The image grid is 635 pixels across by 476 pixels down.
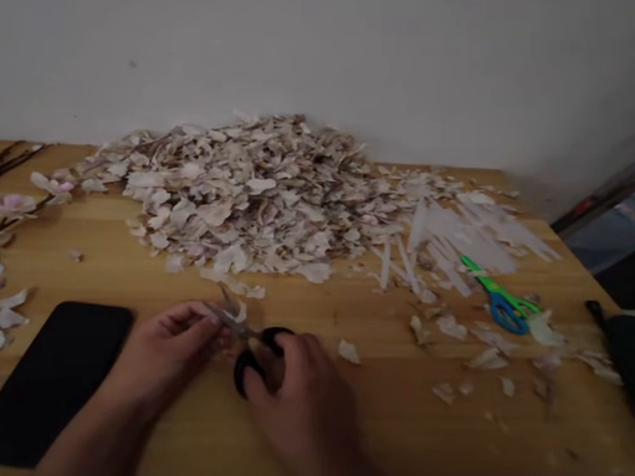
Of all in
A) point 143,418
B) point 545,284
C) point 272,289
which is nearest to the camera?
point 143,418

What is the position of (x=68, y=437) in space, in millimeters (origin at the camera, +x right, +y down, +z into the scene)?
(-181, 188, 298)

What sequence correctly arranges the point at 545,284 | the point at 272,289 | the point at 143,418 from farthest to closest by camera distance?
the point at 545,284, the point at 272,289, the point at 143,418

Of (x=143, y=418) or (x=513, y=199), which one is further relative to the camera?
(x=513, y=199)

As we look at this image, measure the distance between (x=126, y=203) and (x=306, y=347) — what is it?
34.4cm

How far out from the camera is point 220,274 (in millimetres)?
478

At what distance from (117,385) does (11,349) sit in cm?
15.0

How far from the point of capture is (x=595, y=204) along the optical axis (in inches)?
31.34

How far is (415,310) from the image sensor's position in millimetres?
506

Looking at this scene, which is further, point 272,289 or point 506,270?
point 506,270

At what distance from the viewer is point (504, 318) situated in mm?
526

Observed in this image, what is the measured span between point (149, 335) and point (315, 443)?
0.559ft

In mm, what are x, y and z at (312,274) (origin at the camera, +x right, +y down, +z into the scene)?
(-10, 57, 505)

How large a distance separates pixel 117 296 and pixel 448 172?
59.0 centimetres

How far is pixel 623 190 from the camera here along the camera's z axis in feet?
2.558

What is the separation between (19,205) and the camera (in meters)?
0.425

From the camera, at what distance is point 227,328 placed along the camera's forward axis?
1.204ft

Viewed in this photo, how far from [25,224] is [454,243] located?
0.581 metres

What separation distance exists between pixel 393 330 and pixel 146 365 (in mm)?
268

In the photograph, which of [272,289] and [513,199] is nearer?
[272,289]

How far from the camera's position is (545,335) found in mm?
522

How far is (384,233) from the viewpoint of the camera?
1.869 ft

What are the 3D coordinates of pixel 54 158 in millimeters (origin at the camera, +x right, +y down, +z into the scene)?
(-412, -161, 549)
